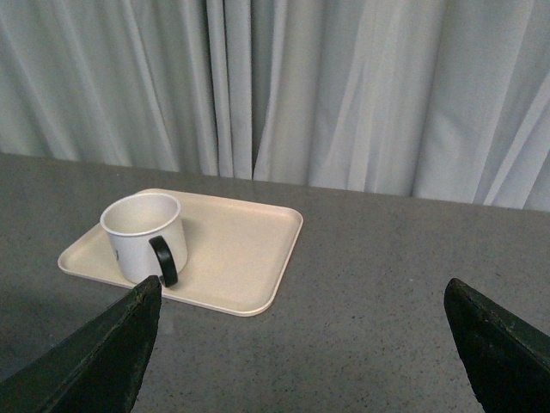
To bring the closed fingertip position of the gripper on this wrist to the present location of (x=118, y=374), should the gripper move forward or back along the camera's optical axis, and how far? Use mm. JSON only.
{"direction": "back", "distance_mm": 24}

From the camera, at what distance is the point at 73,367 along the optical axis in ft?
0.209

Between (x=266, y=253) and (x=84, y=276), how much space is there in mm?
244

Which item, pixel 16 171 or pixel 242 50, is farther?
pixel 16 171

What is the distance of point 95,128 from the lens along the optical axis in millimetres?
709

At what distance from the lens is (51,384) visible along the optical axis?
60 millimetres

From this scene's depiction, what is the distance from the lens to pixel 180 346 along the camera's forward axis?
358mm

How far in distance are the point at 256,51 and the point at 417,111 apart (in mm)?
279

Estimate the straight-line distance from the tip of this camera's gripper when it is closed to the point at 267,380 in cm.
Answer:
26.5

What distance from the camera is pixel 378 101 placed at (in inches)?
21.18

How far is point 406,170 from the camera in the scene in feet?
2.024

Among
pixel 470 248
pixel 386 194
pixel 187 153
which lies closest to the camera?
pixel 470 248

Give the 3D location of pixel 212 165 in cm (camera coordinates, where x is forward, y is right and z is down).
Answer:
(68.6, -12.5, -9.0)

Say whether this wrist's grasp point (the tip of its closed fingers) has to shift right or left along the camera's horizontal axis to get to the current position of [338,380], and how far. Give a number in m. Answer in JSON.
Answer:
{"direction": "right", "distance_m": 0.052}

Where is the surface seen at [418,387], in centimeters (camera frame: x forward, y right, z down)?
(31.7, 13.4, 16.5)

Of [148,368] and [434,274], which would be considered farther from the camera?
[434,274]

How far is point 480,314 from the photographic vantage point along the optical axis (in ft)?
0.271

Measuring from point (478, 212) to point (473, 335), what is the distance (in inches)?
22.44

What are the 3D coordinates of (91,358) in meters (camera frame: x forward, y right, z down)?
(0.067, -0.036, 0.029)

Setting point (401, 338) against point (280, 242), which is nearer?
point (401, 338)

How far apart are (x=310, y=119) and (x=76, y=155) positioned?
56.2cm

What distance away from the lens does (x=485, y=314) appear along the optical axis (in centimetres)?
8.1

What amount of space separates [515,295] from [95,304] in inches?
20.08

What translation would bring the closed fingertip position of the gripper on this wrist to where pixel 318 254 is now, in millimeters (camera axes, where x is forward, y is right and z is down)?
(386, 53, 39)

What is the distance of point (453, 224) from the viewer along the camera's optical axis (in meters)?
0.545

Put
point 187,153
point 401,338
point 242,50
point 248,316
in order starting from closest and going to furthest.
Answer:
point 401,338, point 248,316, point 242,50, point 187,153

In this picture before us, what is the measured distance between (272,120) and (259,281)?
299 millimetres
